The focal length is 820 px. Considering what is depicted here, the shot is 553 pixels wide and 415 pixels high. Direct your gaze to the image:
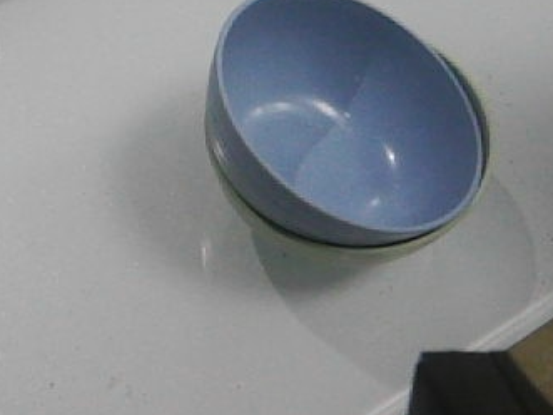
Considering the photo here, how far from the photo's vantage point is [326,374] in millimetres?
383

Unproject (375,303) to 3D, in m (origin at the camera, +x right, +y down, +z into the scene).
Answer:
(0.047, 0.047, 0.403)

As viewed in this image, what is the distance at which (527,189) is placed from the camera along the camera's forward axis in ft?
1.46

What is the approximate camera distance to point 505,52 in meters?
0.49

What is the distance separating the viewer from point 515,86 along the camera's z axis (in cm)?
47.7

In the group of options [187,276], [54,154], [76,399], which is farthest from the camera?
[54,154]

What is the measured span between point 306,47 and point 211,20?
8.3 cm

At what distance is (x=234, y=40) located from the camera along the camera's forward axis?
38.2 centimetres

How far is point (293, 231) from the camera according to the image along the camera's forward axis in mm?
355

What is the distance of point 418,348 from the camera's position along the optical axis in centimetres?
39.4

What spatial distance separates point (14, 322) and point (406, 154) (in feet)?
0.70

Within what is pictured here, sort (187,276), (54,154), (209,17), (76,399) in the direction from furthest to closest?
(209,17) → (54,154) → (187,276) → (76,399)

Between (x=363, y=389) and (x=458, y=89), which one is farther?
(x=458, y=89)

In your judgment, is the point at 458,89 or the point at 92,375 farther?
the point at 458,89

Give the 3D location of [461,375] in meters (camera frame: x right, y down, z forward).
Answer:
(0.023, 0.021, 0.103)

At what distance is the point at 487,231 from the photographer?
16.90 inches

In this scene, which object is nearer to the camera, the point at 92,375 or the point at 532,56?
the point at 92,375

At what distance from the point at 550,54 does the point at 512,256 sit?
13.7 cm

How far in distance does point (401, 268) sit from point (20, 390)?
19.2 cm

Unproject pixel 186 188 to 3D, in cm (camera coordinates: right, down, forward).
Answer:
(-4.7, -1.0, 42.5)

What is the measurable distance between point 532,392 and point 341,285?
0.31 meters

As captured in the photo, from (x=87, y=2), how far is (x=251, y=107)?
0.459ft

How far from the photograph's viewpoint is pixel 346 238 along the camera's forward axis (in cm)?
34.7
